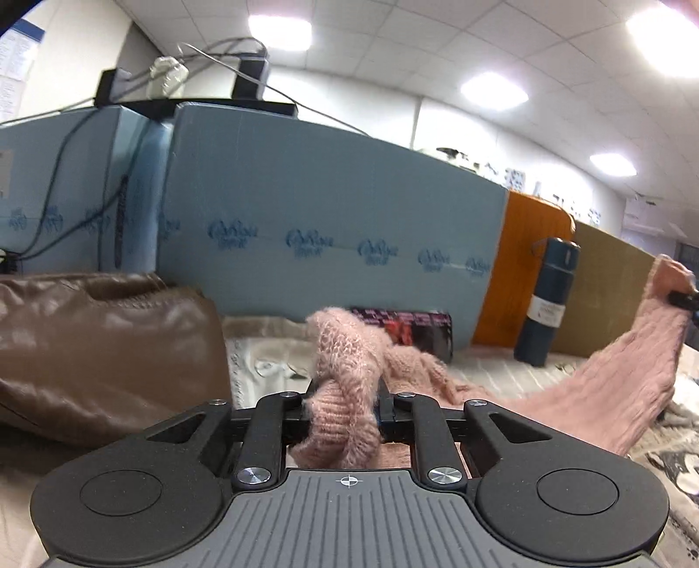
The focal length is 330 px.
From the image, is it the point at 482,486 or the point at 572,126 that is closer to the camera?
the point at 482,486

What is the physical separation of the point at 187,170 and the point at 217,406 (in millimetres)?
289

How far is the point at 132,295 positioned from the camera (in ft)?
0.816

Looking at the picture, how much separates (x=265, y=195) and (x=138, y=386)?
0.780 ft

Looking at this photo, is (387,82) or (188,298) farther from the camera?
(387,82)

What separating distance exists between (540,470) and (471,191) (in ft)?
1.423

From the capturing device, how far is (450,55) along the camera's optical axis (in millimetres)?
2357

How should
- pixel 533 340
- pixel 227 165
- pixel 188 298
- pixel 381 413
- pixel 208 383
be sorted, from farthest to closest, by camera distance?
pixel 533 340 > pixel 227 165 > pixel 188 298 > pixel 208 383 > pixel 381 413

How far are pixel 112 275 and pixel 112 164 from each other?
13.6 centimetres

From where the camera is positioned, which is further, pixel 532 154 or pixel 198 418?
pixel 532 154

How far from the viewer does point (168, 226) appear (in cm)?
29.7

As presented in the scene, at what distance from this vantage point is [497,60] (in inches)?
84.80

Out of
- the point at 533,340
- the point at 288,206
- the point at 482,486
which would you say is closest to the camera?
the point at 482,486

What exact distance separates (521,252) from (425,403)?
51.3 centimetres

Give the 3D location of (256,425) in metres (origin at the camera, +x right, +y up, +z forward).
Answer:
(-0.026, -0.034, 0.081)

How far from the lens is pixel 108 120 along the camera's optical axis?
24.6cm

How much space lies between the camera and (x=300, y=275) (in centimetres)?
36.8

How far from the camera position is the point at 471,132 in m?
3.728

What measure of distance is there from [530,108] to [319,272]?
3955 mm

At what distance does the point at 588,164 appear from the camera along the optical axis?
373.1 centimetres

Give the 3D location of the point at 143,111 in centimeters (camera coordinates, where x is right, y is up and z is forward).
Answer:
(-26.7, 24.2, 30.2)

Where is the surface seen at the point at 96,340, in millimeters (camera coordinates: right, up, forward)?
(-175, -27, 171)

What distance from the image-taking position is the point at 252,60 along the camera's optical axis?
1.077ft
